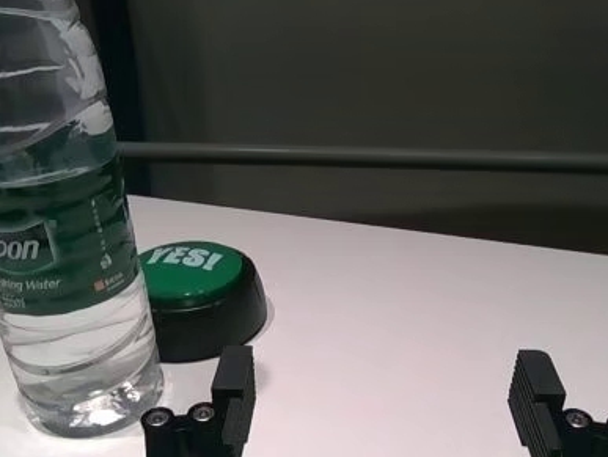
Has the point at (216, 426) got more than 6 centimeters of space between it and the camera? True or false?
true
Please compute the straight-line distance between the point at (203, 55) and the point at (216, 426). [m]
about 0.849 meters
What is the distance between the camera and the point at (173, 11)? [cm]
about 91.2 centimeters
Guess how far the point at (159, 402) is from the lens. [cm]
about 29.3 centimeters
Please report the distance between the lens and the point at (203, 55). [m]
about 0.931 meters
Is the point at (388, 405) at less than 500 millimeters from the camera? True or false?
true
